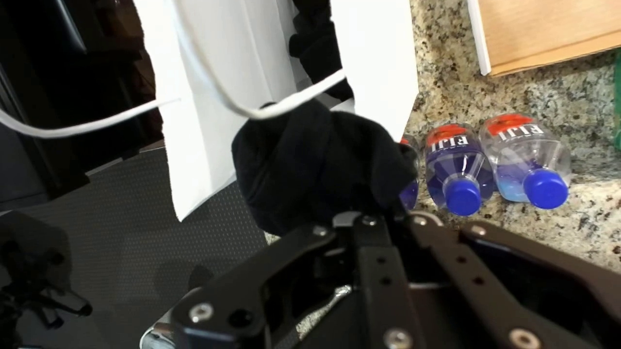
What's the range from the camera to pixel (x=426, y=209)?
413 mm.
what's the real distance pixel (x=424, y=206) to pixel (x=426, y=209)
5 mm.
How far is pixel (x=424, y=206) from me, looking through this camera?
412 mm.
Which has the larger depth value, pixel (x=202, y=166) or pixel (x=471, y=245)?
Pixel (x=202, y=166).
